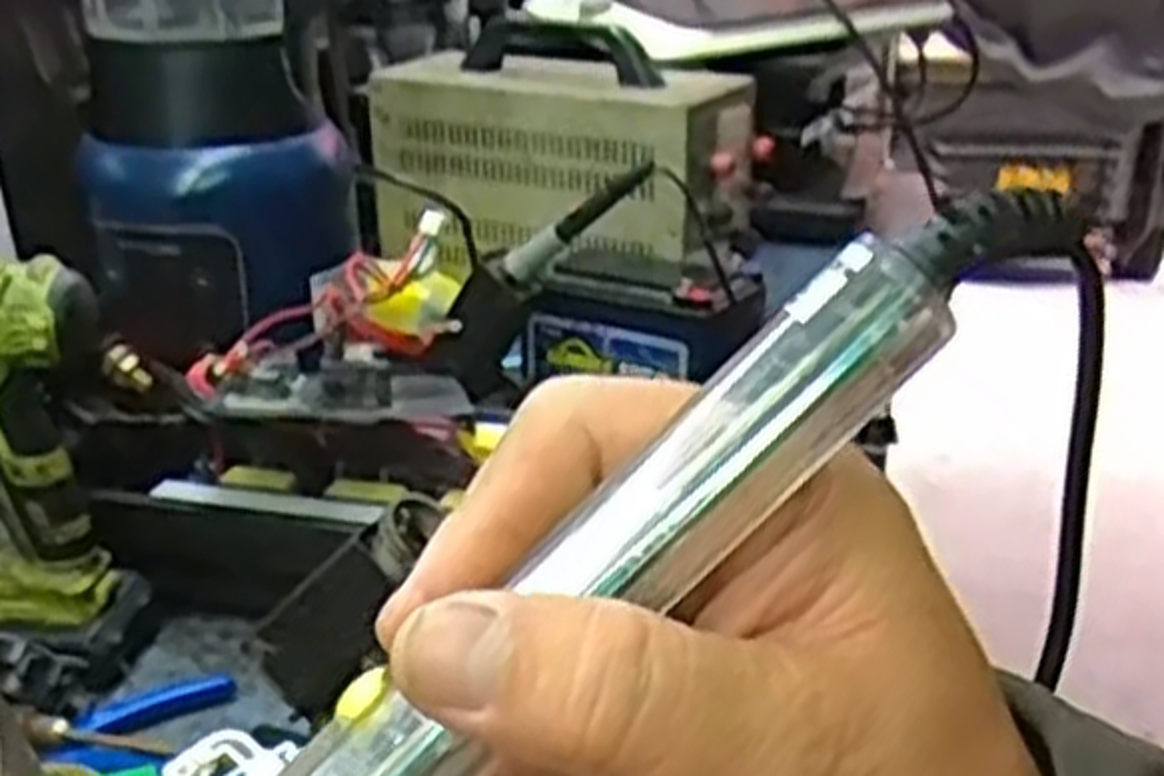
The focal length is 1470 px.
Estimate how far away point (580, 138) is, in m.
1.139
